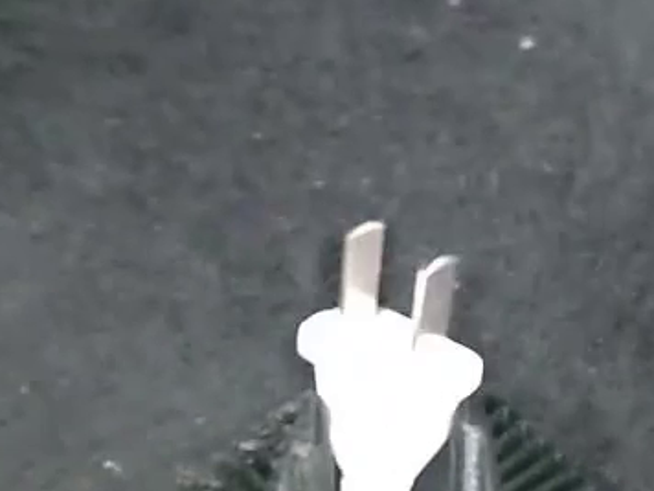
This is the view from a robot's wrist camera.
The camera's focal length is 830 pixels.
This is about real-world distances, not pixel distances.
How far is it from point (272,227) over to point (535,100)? 39 mm
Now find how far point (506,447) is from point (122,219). They're about 60 mm apart.
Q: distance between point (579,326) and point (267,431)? Close to 48 mm.
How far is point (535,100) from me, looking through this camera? Looks like 110 mm.
